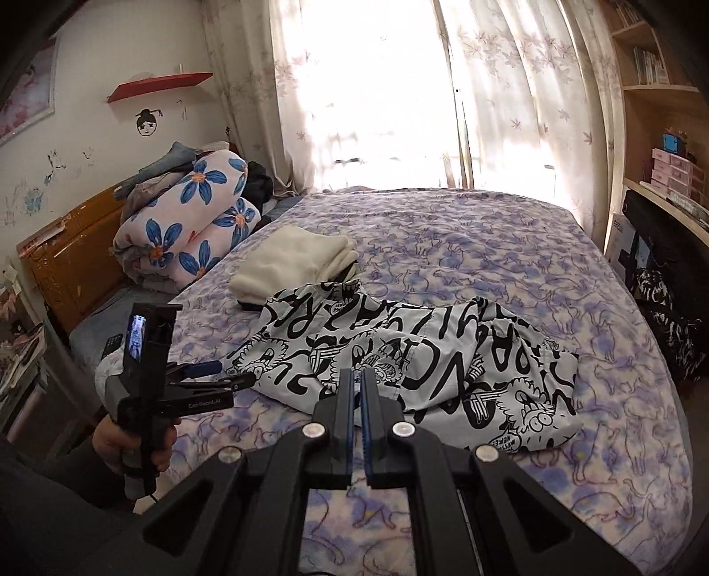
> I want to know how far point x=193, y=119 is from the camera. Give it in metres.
The depth of point x=193, y=119 is 1.237 m.
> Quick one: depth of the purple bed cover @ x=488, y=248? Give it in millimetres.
From where the picture was taken, the purple bed cover @ x=488, y=248 is about 746 mm away.
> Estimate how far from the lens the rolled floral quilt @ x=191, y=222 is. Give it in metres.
From the viewpoint of this photo, the rolled floral quilt @ x=191, y=222 is 0.835 m away.
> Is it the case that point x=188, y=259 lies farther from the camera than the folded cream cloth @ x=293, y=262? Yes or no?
Yes
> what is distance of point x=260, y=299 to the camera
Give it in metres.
From where the picture was taken, point x=260, y=299 is about 0.671 m away.
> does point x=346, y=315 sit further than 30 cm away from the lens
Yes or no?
Yes
